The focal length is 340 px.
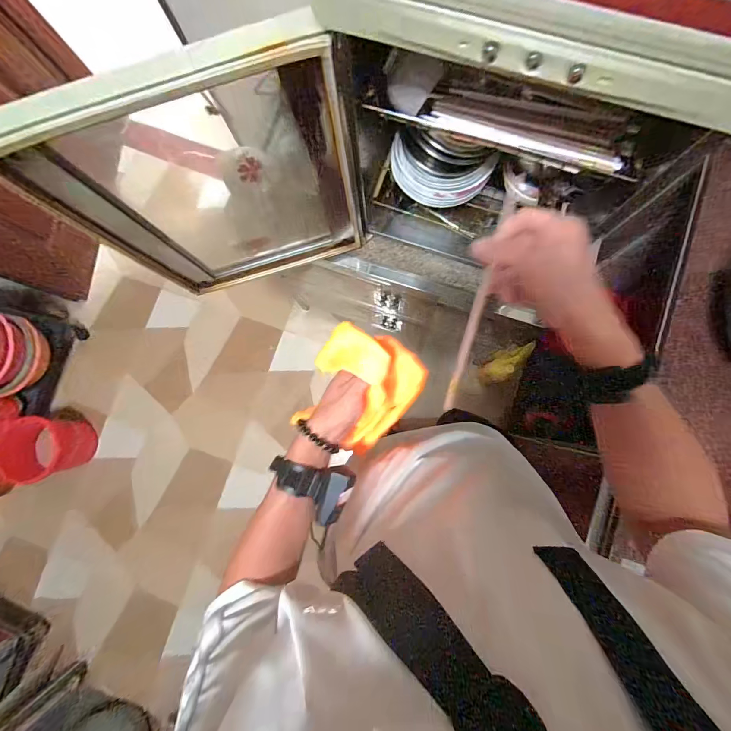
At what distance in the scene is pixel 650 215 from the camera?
2.501 feet

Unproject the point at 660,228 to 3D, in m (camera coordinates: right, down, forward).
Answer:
(0.653, -0.303, 0.753)

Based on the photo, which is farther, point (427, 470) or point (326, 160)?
point (326, 160)

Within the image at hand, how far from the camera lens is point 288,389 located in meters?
1.602

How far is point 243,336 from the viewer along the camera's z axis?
1.527 meters

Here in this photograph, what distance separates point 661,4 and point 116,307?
1.814 m

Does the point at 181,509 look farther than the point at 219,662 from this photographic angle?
Yes

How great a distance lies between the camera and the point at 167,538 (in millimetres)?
1500

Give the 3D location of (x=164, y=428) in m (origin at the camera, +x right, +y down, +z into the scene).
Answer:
(-0.879, 0.275, 1.486)

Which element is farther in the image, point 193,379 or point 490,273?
point 193,379

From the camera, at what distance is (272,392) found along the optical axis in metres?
1.578

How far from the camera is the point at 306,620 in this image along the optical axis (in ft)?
0.801

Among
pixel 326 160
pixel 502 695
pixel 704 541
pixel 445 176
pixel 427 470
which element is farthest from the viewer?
pixel 445 176

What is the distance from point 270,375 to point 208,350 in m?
0.291

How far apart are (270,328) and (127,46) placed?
3.103ft

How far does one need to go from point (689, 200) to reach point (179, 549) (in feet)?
6.726

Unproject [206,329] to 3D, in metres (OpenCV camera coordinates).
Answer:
(-0.692, -0.159, 1.480)

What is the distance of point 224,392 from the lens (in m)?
1.559

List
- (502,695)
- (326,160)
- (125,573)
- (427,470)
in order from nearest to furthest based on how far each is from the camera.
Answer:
(502,695) < (427,470) < (326,160) < (125,573)

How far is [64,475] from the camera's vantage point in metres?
1.548

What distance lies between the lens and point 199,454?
1.569m

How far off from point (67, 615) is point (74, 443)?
0.655 meters

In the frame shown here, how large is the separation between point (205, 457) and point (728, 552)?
1681 millimetres
